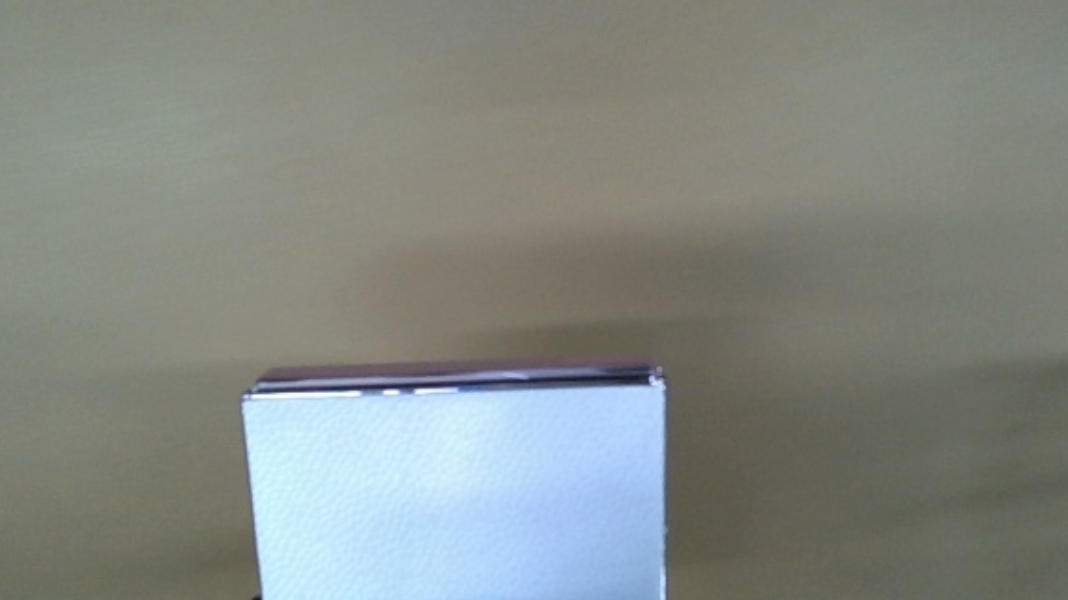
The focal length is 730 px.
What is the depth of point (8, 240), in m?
0.226
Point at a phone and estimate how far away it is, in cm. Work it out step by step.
Location: (459, 516)
Edge pixels: (262, 590), (664, 579)
Span in the image = √((664 − 262)² + (590 − 579)²) = 402 px
Actual span ≈ 7.3 cm
Distance from the camera = focal length × actual span ÷ span in the image = 730 × 7.3 ÷ 402 = 13.3 cm
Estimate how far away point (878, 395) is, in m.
0.257
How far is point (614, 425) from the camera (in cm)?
12.7
